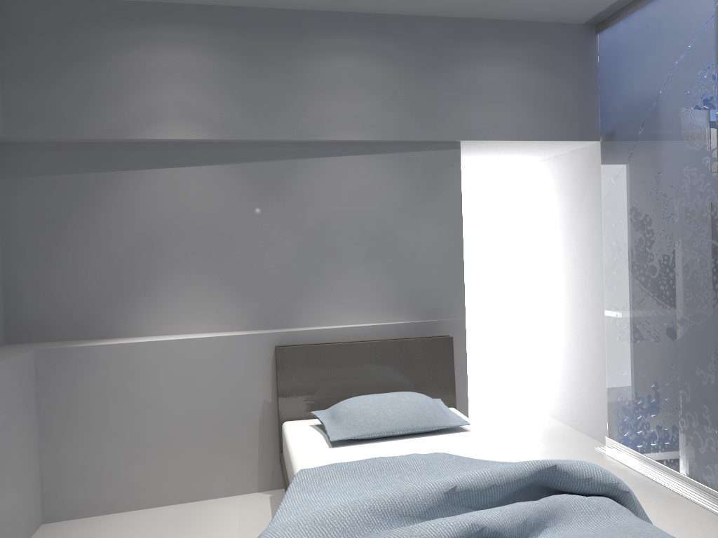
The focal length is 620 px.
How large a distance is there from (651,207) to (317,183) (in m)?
1.92

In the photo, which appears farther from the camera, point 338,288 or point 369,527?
point 338,288

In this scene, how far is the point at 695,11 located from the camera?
3.13 m

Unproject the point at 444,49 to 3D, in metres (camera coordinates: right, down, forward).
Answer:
(0.52, -1.34, 3.78)

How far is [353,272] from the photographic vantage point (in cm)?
374

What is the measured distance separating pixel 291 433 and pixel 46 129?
2064 millimetres

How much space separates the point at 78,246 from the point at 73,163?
1.50 ft

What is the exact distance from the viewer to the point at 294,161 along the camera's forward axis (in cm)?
366

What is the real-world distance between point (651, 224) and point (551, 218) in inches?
47.2

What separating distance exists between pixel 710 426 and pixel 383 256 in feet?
6.41

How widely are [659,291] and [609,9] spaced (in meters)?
1.72

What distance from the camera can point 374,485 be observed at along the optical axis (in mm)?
2322

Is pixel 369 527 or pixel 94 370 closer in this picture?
pixel 369 527

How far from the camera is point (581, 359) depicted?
4.37 m

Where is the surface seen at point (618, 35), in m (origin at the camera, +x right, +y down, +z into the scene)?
(1.57, -1.42, 3.77)

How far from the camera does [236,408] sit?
3.47 m

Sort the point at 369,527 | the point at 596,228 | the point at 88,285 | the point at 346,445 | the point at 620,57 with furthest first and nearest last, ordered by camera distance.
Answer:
the point at 596,228 → the point at 620,57 → the point at 88,285 → the point at 346,445 → the point at 369,527

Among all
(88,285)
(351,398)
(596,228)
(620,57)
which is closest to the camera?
(351,398)

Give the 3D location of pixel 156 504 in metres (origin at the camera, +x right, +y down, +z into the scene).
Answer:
(-1.09, 1.27, 3.35)

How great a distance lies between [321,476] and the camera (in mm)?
2350

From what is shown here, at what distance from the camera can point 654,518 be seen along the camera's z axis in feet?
9.84

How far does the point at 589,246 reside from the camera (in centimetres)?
422

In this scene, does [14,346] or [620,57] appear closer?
[14,346]
